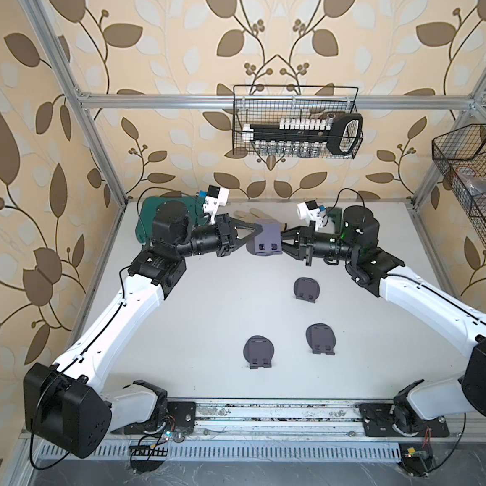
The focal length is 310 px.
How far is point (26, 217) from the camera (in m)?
0.755
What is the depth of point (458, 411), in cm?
53.5
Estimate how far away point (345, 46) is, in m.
0.828
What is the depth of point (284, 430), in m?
0.749
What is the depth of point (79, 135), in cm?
99.4
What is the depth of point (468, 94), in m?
0.924
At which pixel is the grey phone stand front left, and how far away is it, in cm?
(258, 351), 85.5 cm
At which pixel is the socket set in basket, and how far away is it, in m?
(340, 133), 0.851 m
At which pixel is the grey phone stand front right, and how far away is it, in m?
(320, 337), 0.880 m
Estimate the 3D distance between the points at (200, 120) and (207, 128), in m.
0.034
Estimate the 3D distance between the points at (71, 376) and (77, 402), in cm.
3.8
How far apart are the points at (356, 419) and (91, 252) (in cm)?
94.2
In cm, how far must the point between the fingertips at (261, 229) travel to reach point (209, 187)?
14.3
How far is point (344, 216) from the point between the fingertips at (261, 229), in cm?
17.3
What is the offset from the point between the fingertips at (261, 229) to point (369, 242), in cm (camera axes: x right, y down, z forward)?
21.1, 2.6, -6.0
